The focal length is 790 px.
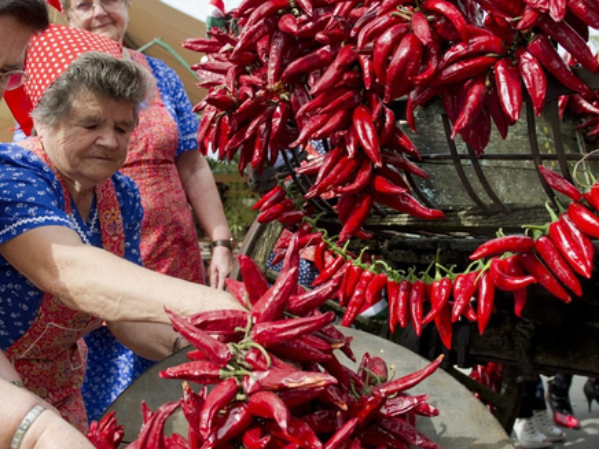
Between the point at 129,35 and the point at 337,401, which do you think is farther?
the point at 129,35

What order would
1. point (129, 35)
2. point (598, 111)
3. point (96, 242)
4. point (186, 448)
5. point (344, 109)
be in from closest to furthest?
point (186, 448) < point (344, 109) < point (96, 242) < point (598, 111) < point (129, 35)

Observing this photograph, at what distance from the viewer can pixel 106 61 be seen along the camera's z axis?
1.87m

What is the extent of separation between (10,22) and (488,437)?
1.19 meters

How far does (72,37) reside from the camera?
1.96 m

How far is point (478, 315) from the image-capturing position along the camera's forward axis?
1.63 m

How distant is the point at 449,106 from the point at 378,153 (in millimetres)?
183

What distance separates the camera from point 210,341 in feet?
4.35

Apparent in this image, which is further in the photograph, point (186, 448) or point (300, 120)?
point (300, 120)

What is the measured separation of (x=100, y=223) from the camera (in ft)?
6.67

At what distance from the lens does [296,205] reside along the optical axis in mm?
2109

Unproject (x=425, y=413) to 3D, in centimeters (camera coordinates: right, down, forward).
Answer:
(24, 36, 151)

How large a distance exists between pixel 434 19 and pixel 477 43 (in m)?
0.11

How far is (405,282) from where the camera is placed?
5.89 feet

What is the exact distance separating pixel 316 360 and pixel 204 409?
23 centimetres

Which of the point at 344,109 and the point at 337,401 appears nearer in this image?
the point at 337,401

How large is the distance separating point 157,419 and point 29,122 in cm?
121

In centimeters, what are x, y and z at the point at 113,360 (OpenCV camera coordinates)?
(-59, 43, 249)

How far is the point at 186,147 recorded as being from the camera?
2.91 metres

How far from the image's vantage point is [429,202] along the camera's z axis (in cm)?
193

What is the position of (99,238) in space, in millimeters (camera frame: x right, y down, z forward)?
(-522, 36, 2035)

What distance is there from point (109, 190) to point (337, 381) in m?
0.96

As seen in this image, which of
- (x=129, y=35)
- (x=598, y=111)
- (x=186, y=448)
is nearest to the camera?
(x=186, y=448)
